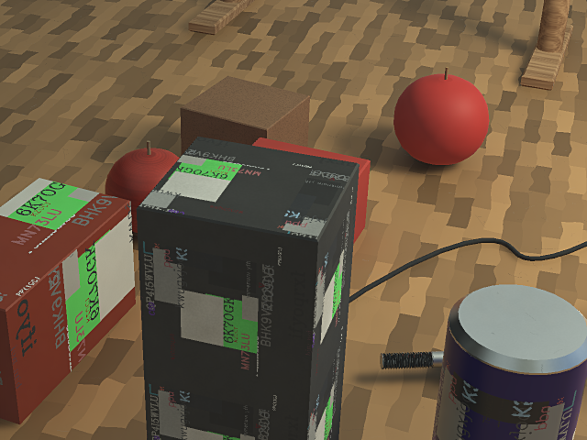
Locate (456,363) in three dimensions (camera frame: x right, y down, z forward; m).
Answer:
(0.073, 0.065, 0.485)

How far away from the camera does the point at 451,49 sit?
1.100 meters

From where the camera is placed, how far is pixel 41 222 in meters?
0.631

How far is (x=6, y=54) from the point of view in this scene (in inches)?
41.20

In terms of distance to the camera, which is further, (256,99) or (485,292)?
(256,99)

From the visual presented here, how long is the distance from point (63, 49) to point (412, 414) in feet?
1.981

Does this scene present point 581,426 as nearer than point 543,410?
No

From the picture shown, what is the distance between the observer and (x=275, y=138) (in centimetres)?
81.6

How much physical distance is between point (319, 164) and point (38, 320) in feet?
0.745

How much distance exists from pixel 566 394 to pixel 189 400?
6.56 inches

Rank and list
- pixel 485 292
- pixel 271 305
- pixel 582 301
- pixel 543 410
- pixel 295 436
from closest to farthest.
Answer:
pixel 271 305 → pixel 295 436 → pixel 543 410 → pixel 485 292 → pixel 582 301

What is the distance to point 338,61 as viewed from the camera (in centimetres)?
106.0

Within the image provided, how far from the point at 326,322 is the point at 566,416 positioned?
13.1 cm

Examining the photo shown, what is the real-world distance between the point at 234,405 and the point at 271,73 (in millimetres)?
630

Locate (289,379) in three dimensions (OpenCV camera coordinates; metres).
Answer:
(-0.002, 0.062, 0.421)

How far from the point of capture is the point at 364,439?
1.954 feet

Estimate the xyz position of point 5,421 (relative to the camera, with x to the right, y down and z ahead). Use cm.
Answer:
(-16.0, 11.2, 59.8)

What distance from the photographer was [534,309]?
497mm

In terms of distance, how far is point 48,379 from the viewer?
61.2 centimetres

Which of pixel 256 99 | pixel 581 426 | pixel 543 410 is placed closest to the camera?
pixel 543 410

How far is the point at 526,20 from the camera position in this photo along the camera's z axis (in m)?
1.180

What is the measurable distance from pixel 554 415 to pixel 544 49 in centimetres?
65.7

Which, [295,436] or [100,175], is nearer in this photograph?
[295,436]
